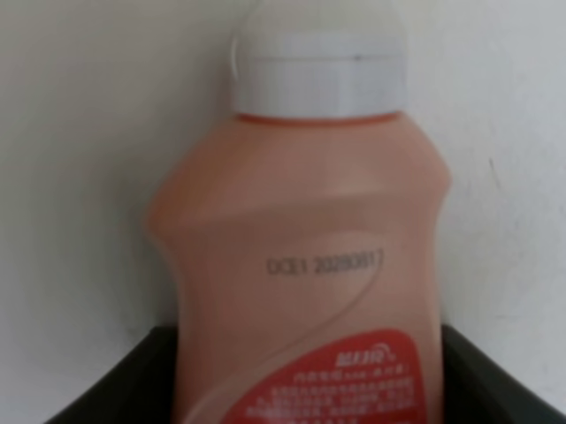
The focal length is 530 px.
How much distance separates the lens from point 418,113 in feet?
0.34

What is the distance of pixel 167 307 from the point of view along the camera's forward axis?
0.374 ft

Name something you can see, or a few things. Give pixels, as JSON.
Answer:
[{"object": "small pink bottle", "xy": [300, 265]}]

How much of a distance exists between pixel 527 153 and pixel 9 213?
0.10m

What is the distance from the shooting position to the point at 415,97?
0.10m

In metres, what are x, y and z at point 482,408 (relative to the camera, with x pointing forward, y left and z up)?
(0.091, -0.032, -0.032)

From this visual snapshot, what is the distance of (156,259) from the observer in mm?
109

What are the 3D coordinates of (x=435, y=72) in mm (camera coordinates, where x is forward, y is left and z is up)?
(102, -28, 27)

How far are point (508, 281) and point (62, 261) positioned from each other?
9.5 cm

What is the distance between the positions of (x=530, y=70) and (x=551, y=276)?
44mm

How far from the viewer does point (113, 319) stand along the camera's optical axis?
0.12m

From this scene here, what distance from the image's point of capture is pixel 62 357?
0.12m

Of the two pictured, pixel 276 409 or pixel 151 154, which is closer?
pixel 276 409

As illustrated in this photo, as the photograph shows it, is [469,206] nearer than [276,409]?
No

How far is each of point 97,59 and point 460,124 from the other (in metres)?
0.07

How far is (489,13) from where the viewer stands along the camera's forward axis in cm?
9.9

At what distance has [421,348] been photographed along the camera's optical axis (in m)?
0.09
